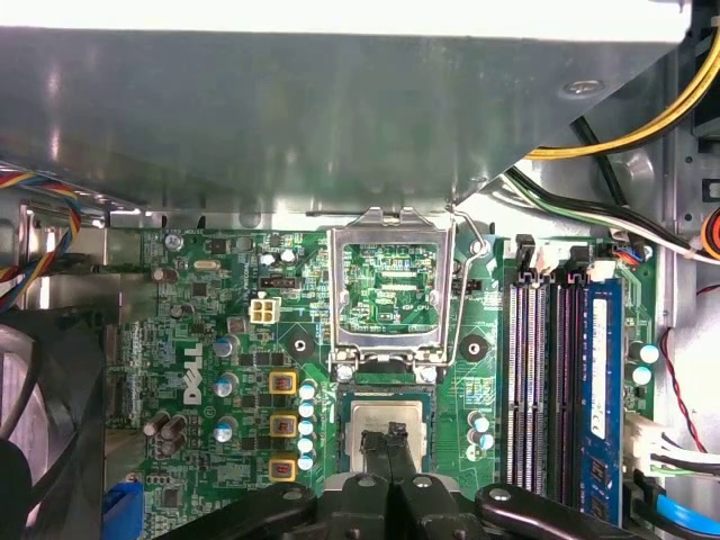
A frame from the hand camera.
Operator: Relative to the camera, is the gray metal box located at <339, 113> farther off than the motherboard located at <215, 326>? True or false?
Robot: False
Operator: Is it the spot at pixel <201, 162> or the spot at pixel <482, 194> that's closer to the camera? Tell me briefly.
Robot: The spot at pixel <201, 162>, it seems.
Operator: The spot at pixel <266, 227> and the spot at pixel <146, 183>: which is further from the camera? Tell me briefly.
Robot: It would be the spot at pixel <266, 227>.
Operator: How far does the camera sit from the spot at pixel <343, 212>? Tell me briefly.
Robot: Approximately 18.7 cm.
